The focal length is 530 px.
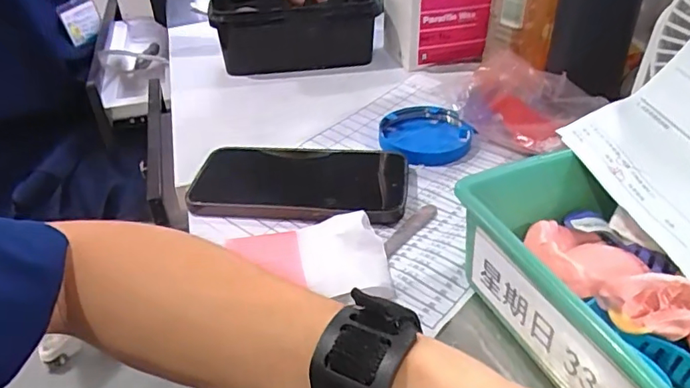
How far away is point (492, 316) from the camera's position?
302 mm

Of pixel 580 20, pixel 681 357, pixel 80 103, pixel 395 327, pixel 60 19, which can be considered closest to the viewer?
pixel 395 327

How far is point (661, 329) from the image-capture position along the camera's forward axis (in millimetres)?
244

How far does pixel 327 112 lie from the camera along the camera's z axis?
0.52 meters

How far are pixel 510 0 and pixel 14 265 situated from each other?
431 millimetres

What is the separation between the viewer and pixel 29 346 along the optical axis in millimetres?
264

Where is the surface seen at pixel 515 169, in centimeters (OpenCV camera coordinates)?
(9.8, -1.4, 30.6)

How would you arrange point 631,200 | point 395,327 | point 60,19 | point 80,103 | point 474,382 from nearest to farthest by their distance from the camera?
point 474,382 → point 395,327 → point 631,200 → point 80,103 → point 60,19

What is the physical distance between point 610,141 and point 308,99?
0.995 ft

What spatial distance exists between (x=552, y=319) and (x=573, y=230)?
0.10 meters

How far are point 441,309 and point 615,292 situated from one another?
3.68 inches

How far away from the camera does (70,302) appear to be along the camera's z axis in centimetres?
27.8

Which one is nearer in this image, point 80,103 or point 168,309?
point 168,309

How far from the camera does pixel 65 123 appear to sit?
2.984 feet

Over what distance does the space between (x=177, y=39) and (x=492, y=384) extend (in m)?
0.65

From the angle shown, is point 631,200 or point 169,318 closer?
point 169,318

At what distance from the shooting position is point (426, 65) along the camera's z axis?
584 millimetres

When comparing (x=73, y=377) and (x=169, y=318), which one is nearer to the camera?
(x=169, y=318)

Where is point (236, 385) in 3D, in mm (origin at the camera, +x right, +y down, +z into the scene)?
(-49, 87, 241)

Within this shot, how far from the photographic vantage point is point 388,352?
202mm

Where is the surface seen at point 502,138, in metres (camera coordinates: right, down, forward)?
(0.130, -0.046, 0.438)

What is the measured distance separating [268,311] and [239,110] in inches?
13.57

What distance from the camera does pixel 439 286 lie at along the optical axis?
12.53 inches
